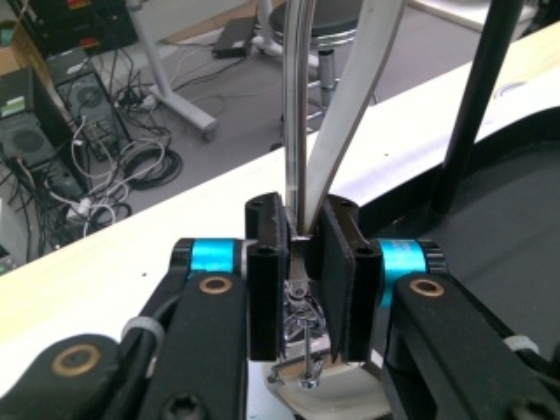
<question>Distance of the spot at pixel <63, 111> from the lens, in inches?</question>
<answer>58.7 in</answer>
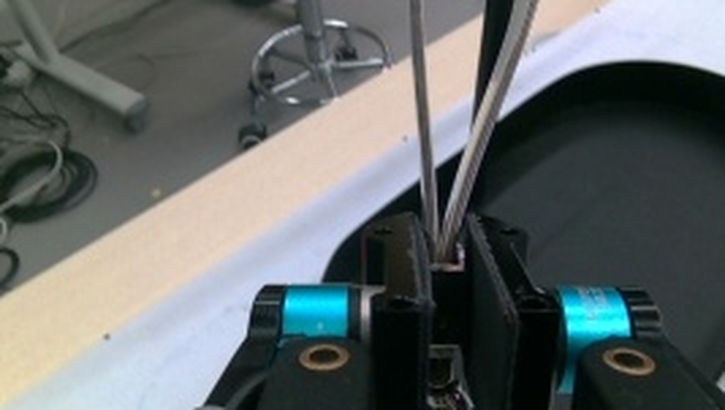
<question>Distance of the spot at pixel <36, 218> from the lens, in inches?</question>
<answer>51.9 in</answer>
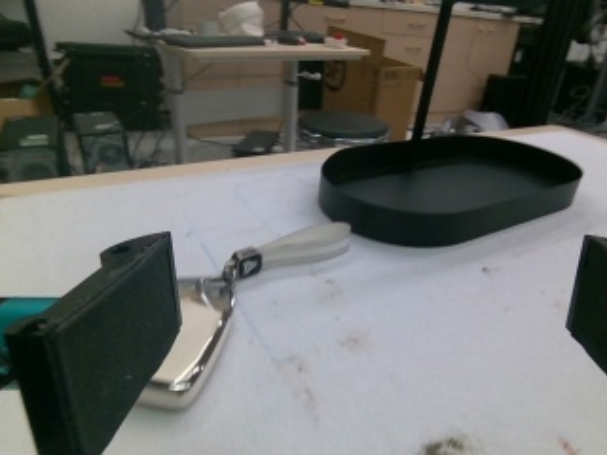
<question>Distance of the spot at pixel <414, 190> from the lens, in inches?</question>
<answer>16.1 in</answer>
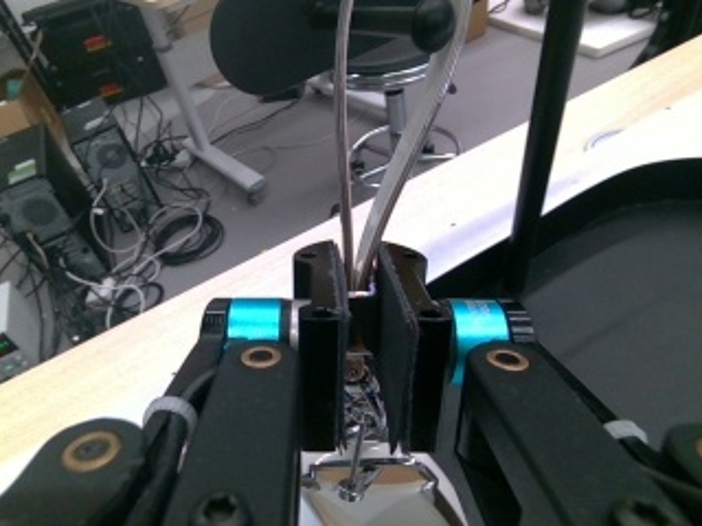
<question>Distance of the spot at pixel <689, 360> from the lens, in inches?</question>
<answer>9.1 in</answer>
